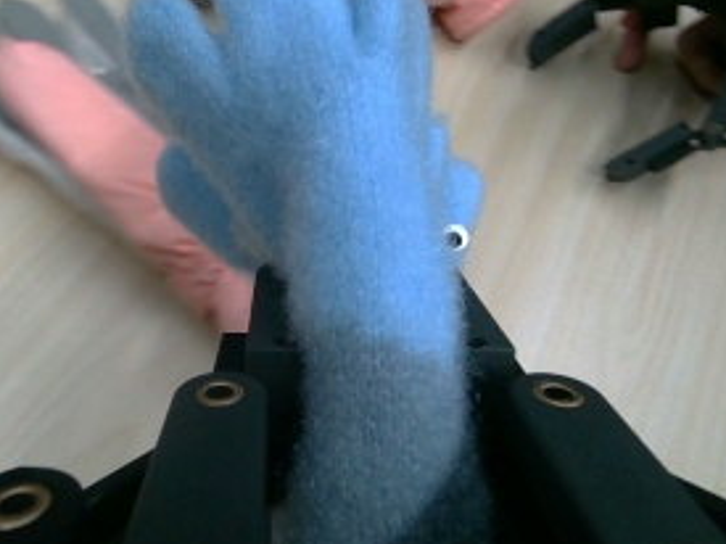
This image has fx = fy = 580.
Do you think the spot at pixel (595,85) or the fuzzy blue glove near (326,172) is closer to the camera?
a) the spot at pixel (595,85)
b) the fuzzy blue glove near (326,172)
b)
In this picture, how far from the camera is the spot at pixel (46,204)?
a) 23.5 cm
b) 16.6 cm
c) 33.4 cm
a)
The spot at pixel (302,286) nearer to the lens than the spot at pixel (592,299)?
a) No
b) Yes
b)
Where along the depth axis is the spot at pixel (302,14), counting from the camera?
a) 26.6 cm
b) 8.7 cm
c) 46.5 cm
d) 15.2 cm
b)
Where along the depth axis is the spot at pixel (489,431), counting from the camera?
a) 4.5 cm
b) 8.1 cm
b)
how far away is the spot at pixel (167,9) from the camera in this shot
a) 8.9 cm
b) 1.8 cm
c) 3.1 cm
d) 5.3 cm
a)
